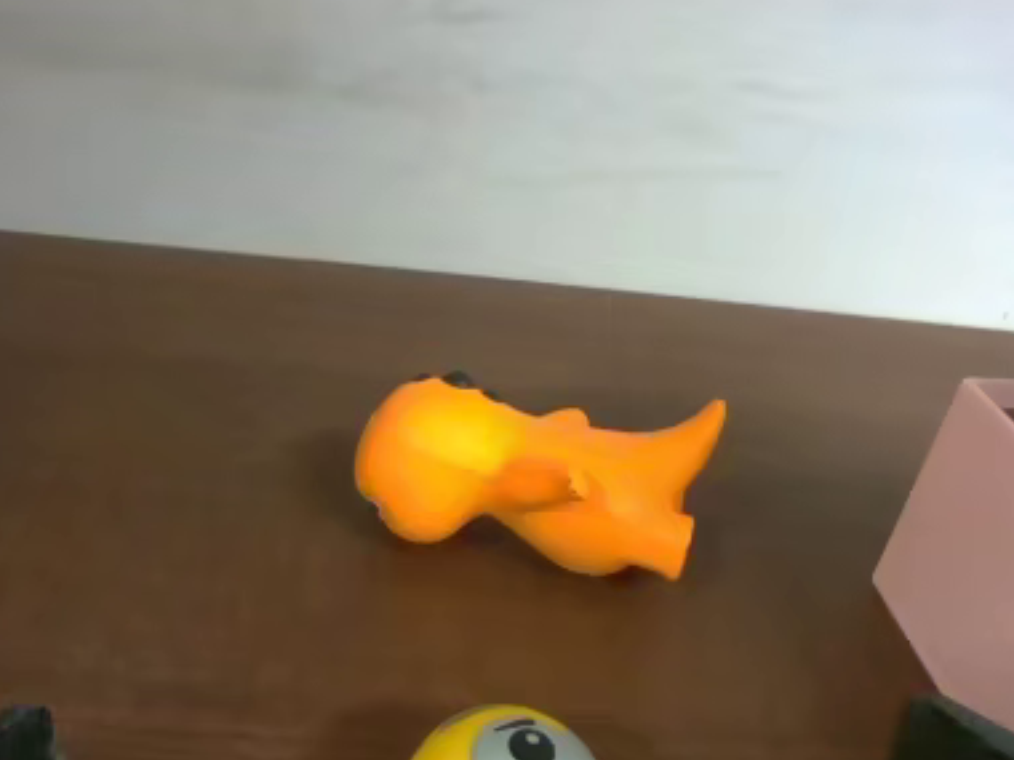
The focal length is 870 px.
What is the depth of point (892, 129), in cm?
55.5
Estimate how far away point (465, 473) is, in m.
0.34
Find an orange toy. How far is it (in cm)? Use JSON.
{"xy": [580, 486], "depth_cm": 32.3}
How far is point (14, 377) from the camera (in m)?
0.45
